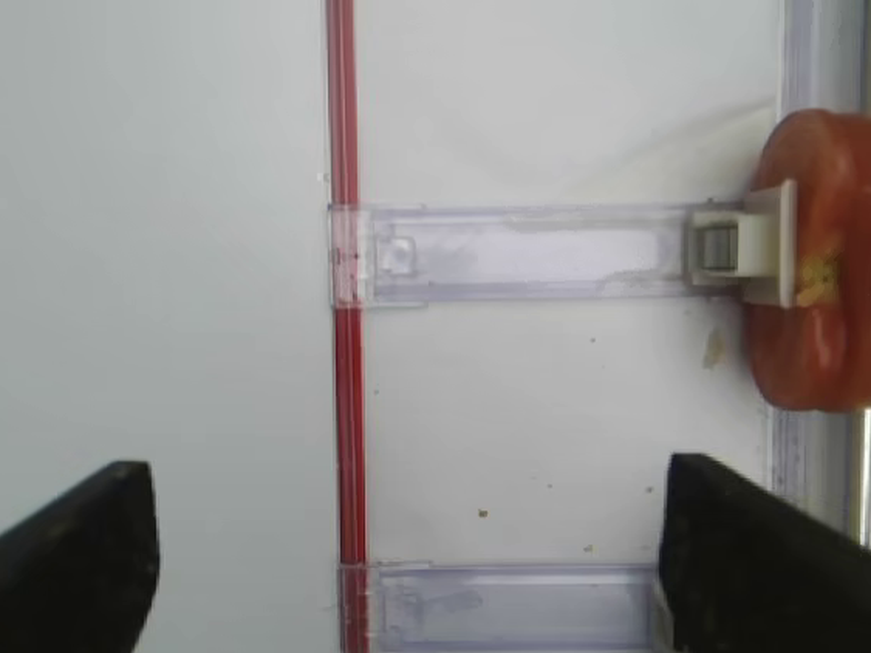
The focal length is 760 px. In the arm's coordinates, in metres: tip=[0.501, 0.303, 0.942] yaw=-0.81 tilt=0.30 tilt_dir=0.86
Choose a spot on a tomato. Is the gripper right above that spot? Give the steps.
Tomato: at (826, 265)
Where the gripper would land: (416, 371)
Gap right in the picture ~ 0.123 m
Gap up in the picture ~ 0.039 m
Picture right, in the arm's axes = (cos(yaw), sin(yaw)) = (cos(-0.81), sin(-0.81)) = (0.689, -0.724)
Picture up, in the arm's axes = (-sin(yaw), cos(yaw)) = (0.724, 0.689)
Move = gap right * picture right + gap up * picture up = 0.123 * (0.689, -0.724) + 0.039 * (0.724, 0.689) = (0.113, -0.062) m
Target = tip + move = (0.501, 0.303) + (0.113, -0.062) = (0.614, 0.241) m
Distance to move = sqrt(0.113**2 + (-0.062)**2) = 0.129 m
Lined up (within 0.02 m)? 0.129 >= 0.02, so no
